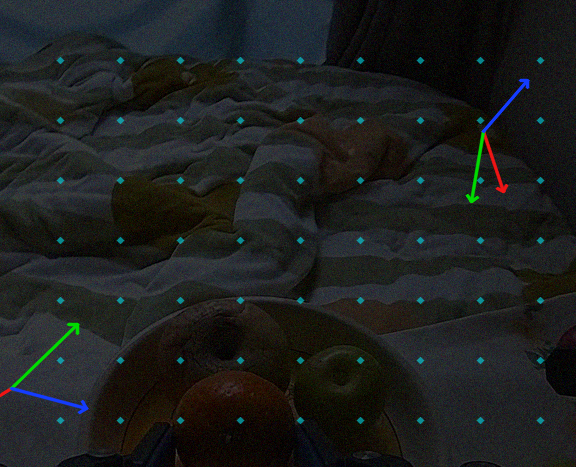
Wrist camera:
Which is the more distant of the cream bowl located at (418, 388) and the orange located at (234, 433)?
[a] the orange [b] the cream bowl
b
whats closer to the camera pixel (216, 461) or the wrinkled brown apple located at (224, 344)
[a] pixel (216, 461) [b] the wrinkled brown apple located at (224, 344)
a
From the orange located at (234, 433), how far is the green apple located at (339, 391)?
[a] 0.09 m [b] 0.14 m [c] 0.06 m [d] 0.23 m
b
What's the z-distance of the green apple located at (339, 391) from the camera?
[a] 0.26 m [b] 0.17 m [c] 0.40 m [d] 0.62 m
a
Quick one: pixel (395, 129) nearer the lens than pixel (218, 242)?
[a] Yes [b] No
b
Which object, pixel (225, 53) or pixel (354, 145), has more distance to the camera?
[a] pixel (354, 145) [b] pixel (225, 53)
b
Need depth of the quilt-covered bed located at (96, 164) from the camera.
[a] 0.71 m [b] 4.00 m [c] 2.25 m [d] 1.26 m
a
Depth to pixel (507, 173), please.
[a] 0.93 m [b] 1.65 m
a
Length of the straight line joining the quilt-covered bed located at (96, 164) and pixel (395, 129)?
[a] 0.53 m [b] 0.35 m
a
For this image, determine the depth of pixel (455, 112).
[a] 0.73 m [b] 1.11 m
b
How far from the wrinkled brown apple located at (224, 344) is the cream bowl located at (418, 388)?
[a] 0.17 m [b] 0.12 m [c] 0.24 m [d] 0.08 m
b
